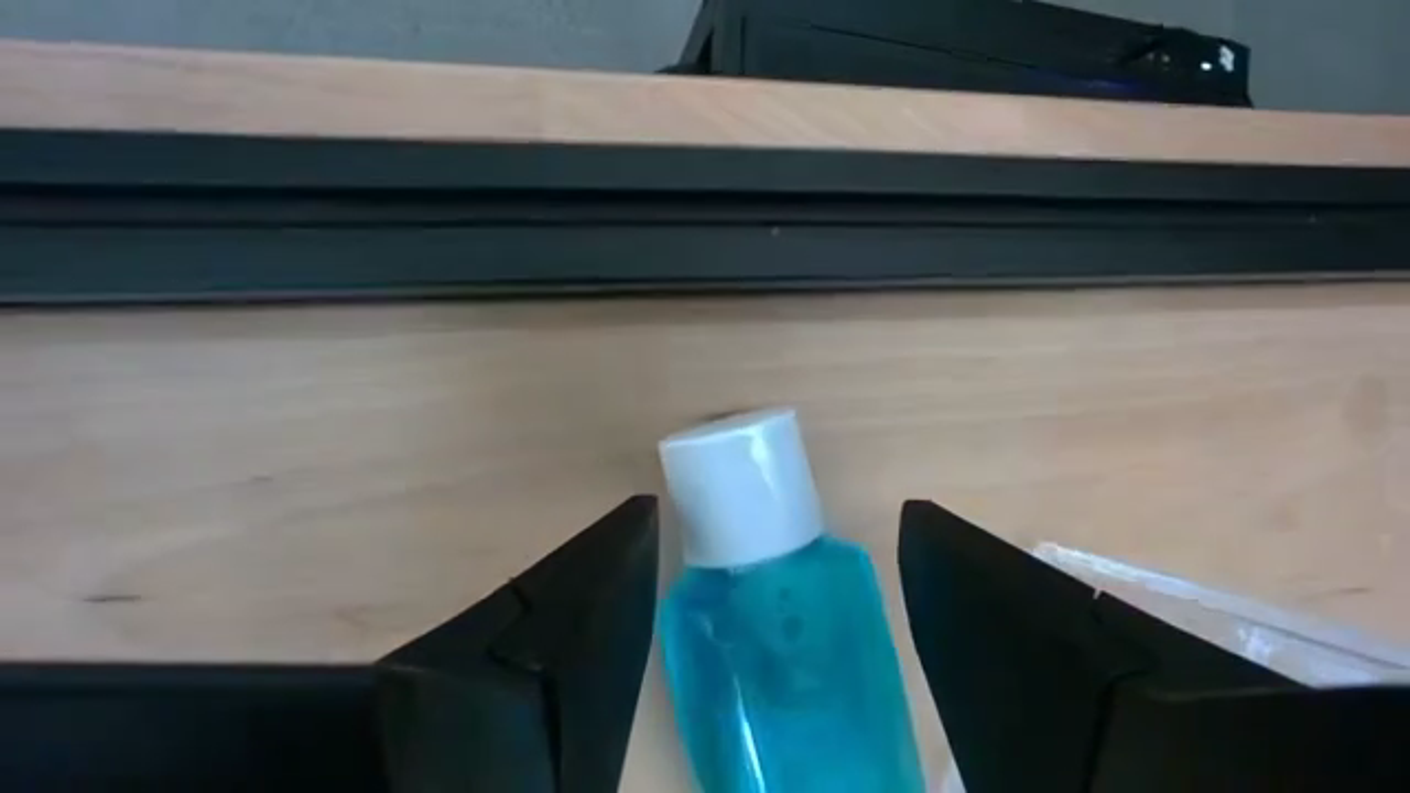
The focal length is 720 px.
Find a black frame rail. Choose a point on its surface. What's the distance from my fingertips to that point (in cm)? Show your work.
Where the fingertips would meet: pixel (777, 528), depth ≈ 11.0 cm
Black frame rail: pixel (148, 219), depth ≈ 9.3 cm
Forward = object depth − fingertip depth = 9.3 − 11.0 = -1.7 cm
Right of the fingertips ≈ -8.4 cm
Down from the fingertips ≈ -4.3 cm
Straight-line distance = √(forward² + right² + down²) = √((-1.7)² + (-8.4)² + (-4.3)²) = 9.6 cm
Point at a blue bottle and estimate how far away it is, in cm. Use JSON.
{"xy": [776, 635], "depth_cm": 10.3}
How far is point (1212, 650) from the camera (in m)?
0.063
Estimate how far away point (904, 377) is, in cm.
12.4
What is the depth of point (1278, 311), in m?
0.143
